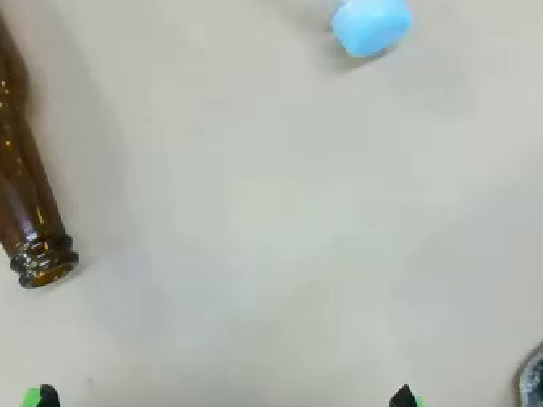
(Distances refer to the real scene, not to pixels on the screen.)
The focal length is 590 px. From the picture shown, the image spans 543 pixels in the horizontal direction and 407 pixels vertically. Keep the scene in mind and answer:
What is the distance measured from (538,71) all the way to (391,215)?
105 mm

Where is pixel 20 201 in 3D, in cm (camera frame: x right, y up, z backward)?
(-9.7, 0.2, -21.3)

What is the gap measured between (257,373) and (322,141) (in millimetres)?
102

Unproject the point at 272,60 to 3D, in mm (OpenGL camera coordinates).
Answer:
(2, 64, -259)

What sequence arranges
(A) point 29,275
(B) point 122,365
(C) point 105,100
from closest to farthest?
(A) point 29,275 < (B) point 122,365 < (C) point 105,100

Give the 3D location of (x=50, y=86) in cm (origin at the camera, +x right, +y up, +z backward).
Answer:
(-10.1, 5.7, -25.8)

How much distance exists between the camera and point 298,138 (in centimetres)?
25.2

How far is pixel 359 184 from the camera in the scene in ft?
0.815

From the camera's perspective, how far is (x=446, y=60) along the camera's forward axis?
25.9 centimetres

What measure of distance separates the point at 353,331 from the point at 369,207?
5.2 centimetres

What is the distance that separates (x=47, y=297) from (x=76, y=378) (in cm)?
3.8

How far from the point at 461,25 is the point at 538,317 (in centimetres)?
13.7

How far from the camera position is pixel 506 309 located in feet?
0.783

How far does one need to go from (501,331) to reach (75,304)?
0.607 ft

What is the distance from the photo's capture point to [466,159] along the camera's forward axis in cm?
25.1

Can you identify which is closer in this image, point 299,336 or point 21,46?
point 299,336

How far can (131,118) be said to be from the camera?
25.4 centimetres

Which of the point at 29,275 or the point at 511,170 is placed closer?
the point at 29,275

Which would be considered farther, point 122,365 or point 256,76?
point 256,76

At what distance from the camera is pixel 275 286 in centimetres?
24.0

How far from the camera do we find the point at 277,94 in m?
0.256

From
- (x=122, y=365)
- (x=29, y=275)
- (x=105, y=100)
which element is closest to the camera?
(x=29, y=275)

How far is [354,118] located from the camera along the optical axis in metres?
0.254
